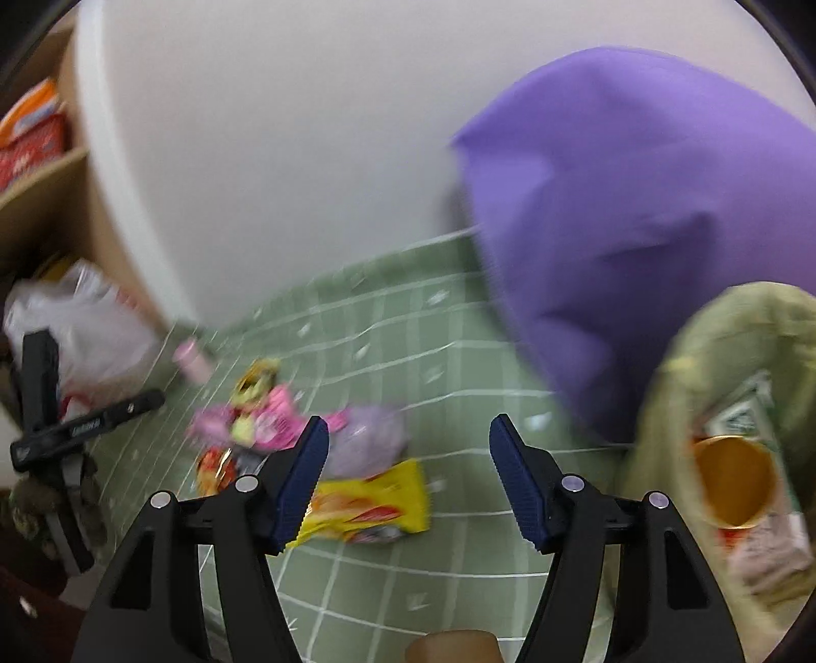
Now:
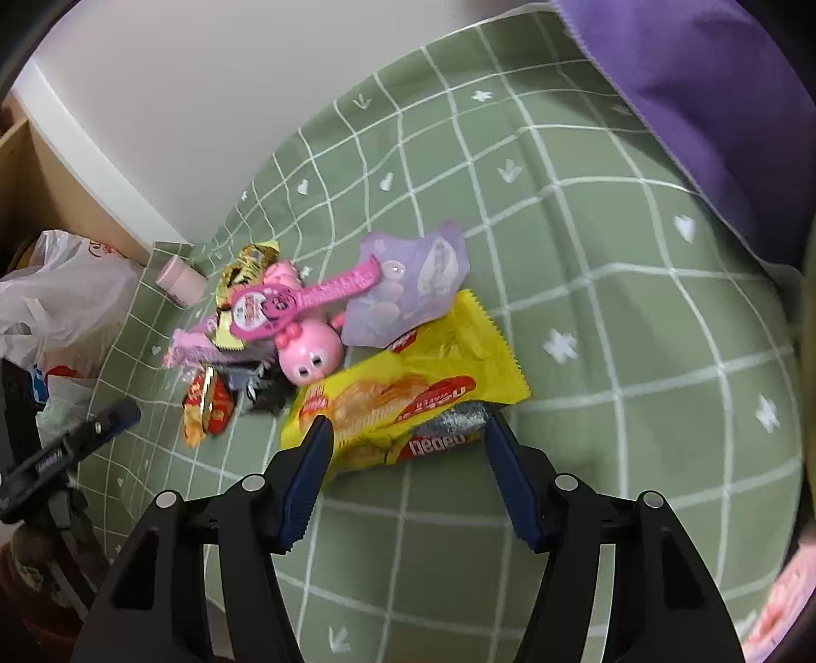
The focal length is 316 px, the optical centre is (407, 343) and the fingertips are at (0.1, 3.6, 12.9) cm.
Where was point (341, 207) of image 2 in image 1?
[330, 356]
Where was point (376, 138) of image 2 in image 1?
[363, 310]
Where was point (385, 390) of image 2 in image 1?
[350, 502]
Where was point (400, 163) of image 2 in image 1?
[375, 340]
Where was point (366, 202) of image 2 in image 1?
[348, 360]
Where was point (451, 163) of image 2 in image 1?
[404, 354]
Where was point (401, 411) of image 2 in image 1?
[355, 516]
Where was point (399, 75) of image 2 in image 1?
[384, 268]
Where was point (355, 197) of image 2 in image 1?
[340, 352]
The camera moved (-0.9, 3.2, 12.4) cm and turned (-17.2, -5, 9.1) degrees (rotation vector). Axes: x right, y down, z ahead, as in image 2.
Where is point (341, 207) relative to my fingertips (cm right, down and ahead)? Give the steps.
Match in image 1: (330, 356)
Lens distortion: too large to triangulate
Depth ≈ 25.7 cm
Right of the camera ≈ -5.8 cm
Down from the camera ≈ -12.0 cm
From the fingertips = (right, down, depth) − fingertips = (-5.8, -12.0, 25.7) − (0.1, 3.6, 12.9) = (-5.9, -15.6, 12.8) cm
If I closed now, would that point be between the fingertips? no
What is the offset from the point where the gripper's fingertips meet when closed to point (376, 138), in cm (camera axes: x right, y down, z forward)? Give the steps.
Match in image 1: (363, 310)
Lens distortion: too large to triangulate
Depth ≈ 22.9 cm
Right of the camera ≈ -2.7 cm
Down from the camera ≈ -17.5 cm
From the fingertips = (right, down, depth) − fingertips = (-2.7, -17.5, 22.9) − (0.1, 3.6, 12.9) = (-2.8, -21.1, 10.0) cm
If I closed now, would that point be between the fingertips? no
